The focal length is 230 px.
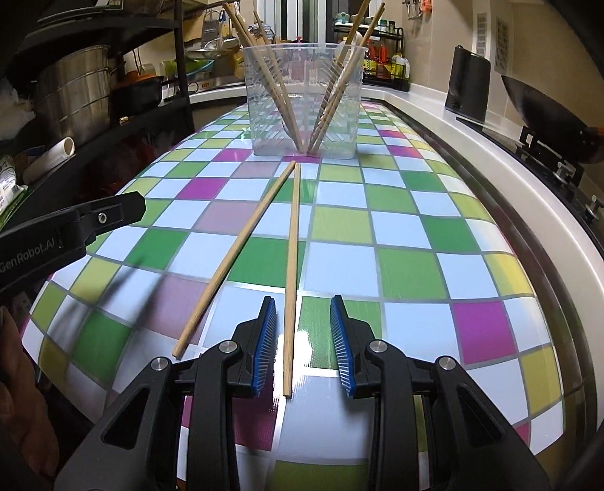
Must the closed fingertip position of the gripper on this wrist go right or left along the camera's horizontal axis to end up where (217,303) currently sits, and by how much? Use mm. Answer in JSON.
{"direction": "left", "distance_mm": 53}

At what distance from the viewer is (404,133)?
38.2 cm

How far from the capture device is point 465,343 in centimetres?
10.7

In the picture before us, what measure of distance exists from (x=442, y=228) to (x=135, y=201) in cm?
23.9

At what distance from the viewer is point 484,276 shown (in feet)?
0.459

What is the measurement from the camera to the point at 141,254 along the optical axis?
0.162 m

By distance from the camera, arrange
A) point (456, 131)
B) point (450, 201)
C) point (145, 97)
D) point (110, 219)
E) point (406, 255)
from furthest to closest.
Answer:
point (145, 97)
point (456, 131)
point (450, 201)
point (406, 255)
point (110, 219)

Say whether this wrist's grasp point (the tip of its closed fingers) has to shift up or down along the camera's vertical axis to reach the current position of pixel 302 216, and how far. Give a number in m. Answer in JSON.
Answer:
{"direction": "up", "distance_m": 0.063}

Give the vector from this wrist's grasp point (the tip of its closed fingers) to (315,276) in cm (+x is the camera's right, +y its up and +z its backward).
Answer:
(0.8, 1.8, -2.0)

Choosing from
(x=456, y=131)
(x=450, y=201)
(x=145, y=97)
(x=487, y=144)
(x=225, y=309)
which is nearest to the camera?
(x=225, y=309)

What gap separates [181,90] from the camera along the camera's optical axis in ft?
2.290

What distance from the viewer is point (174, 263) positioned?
0.513ft

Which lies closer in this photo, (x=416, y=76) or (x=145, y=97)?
(x=145, y=97)

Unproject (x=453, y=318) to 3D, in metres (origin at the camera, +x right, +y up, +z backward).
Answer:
(0.098, -0.046, -0.121)

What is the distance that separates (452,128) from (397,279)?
355mm

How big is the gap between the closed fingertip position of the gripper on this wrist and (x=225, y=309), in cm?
4.7

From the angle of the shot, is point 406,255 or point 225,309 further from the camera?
point 406,255

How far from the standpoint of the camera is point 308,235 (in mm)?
178

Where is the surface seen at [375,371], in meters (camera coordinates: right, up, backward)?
(0.026, -0.043, -0.069)

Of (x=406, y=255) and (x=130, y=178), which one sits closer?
(x=406, y=255)

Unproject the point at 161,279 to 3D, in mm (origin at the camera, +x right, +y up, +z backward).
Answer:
(-102, -23, -144)

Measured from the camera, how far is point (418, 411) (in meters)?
0.083

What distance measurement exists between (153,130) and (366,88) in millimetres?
926

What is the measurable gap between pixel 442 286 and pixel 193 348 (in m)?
0.165

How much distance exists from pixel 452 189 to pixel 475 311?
16.8cm

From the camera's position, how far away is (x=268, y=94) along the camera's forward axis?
0.240 metres

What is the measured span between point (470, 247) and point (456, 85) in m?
0.674
